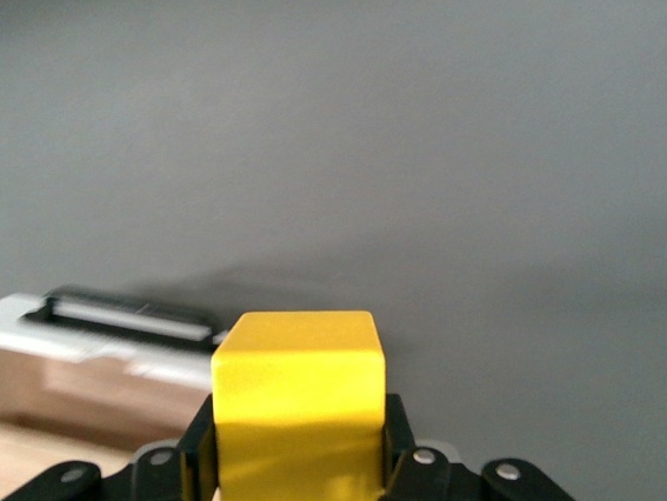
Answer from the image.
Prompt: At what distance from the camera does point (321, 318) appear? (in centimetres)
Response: 17.2 cm

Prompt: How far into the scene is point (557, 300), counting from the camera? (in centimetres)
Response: 48.9 cm

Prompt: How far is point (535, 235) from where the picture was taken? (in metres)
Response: 0.476 m

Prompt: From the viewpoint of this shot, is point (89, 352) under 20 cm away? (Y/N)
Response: N

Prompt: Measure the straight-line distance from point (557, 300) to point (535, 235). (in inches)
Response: 3.0 in

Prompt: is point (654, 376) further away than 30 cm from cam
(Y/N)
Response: Y

